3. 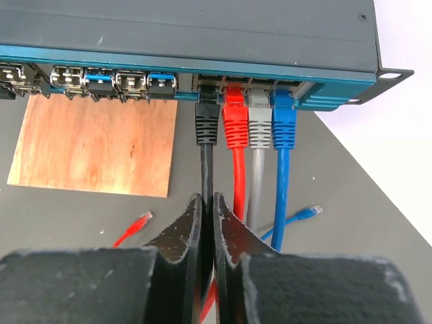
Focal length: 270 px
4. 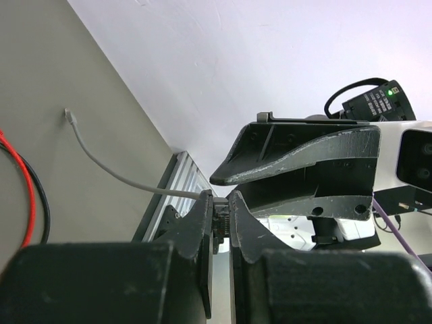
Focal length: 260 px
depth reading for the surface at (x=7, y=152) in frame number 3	382mm.
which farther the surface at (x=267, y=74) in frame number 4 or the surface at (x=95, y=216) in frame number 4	The surface at (x=267, y=74) in frame number 4.
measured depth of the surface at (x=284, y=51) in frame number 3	129mm.
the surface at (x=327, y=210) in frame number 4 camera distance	200mm.
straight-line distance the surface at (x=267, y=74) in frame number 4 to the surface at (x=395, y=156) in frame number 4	488mm.
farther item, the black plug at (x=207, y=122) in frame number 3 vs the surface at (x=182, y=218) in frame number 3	The black plug at (x=207, y=122) in frame number 3.
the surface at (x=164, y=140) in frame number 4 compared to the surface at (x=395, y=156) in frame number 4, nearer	The surface at (x=395, y=156) in frame number 4.
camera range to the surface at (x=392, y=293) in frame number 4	30mm.
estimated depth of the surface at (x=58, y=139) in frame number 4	436mm.
